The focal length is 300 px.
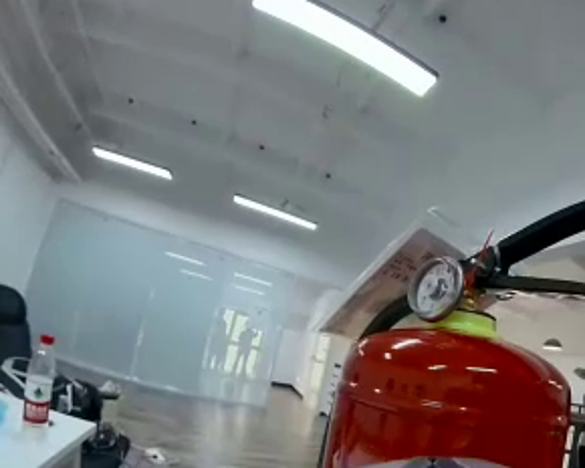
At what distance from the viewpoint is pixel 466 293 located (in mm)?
139

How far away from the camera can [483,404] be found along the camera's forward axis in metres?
0.096

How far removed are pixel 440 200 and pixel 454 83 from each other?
1.366 metres

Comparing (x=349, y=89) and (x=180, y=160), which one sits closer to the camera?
(x=349, y=89)

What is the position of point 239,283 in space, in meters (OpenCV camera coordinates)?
(-0.911, 0.802, 5.410)

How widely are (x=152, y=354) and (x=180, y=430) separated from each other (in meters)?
1.949

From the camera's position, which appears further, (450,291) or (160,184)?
(160,184)

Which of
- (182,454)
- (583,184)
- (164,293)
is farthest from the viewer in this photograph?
(164,293)

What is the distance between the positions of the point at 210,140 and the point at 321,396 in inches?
173.01

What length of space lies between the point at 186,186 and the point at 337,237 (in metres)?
2.756

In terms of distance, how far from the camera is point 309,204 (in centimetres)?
548.5

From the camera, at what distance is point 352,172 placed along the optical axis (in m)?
4.457

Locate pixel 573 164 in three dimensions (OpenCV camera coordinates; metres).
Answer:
(1.967, -0.667, 1.646)

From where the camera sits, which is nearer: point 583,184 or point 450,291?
point 450,291

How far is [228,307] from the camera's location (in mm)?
5214

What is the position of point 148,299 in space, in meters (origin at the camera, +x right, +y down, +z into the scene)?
(-2.285, 0.913, 4.966)

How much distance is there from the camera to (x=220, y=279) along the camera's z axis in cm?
536.3

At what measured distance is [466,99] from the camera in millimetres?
2584

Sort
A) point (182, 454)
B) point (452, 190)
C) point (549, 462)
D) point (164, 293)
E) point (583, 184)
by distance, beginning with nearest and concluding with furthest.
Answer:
point (549, 462), point (583, 184), point (182, 454), point (452, 190), point (164, 293)

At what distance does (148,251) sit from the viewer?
5.262 m

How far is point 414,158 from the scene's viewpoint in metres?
3.632

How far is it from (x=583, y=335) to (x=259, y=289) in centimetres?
576.2

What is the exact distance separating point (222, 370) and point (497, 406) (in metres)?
5.248
